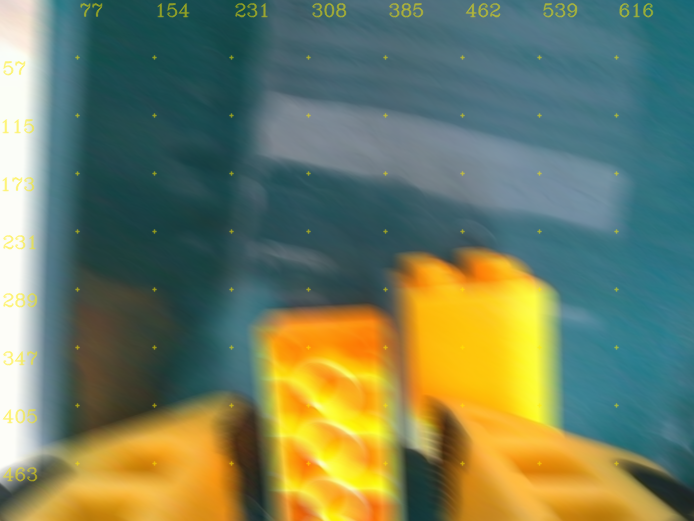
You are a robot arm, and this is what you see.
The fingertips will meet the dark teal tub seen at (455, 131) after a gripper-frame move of 3.2 cm to the right, 5.3 cm up and 5.6 cm forward.
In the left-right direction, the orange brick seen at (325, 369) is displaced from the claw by 0.5 cm to the left.
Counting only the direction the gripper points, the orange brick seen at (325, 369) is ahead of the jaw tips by 1.7 cm.
